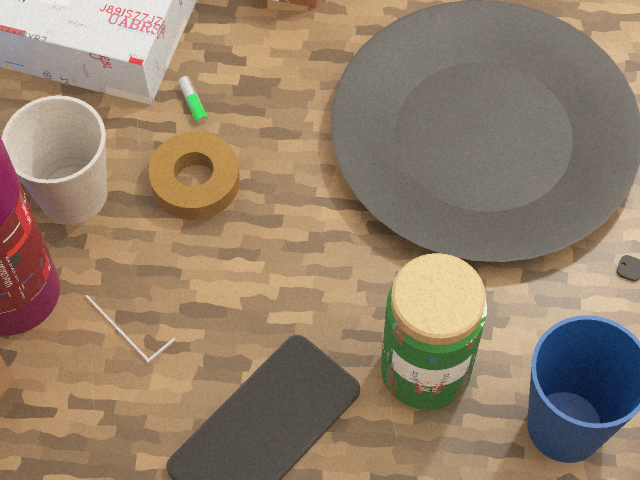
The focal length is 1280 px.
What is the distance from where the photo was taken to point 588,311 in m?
0.980

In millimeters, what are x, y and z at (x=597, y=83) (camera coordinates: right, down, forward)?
(230, -130, 1061)

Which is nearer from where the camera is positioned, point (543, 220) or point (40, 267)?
point (40, 267)

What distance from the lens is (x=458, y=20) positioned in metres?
1.091

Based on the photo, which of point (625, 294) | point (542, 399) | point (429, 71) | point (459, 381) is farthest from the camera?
point (429, 71)

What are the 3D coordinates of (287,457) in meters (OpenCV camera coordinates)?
(-0.023, 0.156, 0.917)

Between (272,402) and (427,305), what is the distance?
6.46 inches

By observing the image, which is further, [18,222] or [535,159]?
[535,159]

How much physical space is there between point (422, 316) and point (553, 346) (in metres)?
0.106

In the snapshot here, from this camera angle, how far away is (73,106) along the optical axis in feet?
3.208

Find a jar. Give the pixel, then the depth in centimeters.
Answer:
(432, 330), 82.9 centimeters

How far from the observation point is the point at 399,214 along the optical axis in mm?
1002

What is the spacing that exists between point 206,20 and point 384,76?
16.8 cm

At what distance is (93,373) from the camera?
0.958m

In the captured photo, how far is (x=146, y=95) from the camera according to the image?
3.475 ft

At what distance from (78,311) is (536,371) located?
0.353 meters

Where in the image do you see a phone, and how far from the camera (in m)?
[269,418], 0.931 m

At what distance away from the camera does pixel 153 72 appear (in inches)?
41.45

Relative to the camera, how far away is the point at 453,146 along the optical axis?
1.046 metres
